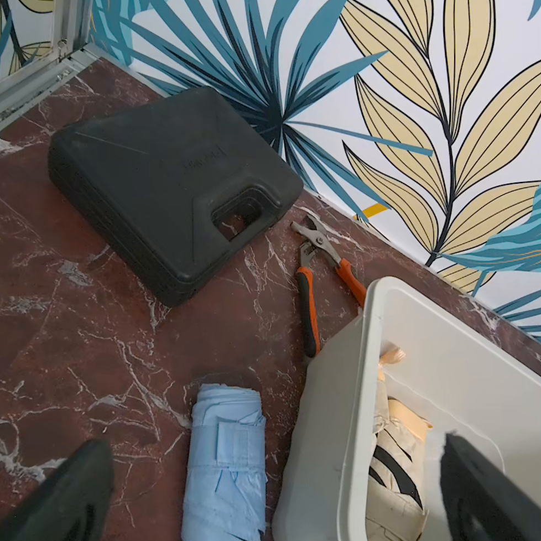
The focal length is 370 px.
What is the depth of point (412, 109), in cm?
51.0
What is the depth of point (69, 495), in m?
0.076
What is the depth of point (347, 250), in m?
0.562
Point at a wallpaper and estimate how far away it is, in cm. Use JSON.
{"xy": [526, 87], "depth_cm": 46.4}
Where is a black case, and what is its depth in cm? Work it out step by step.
Position in the image: (157, 170)
Opposite edges: (116, 115), (239, 250)
Apparent span = √((239 - 116)² + (250 - 115)²) = 183 px
Real span ≈ 18.3 cm
Depth = focal length · real span / apparent span = 370 · 18.3 / 183 = 37.0 cm
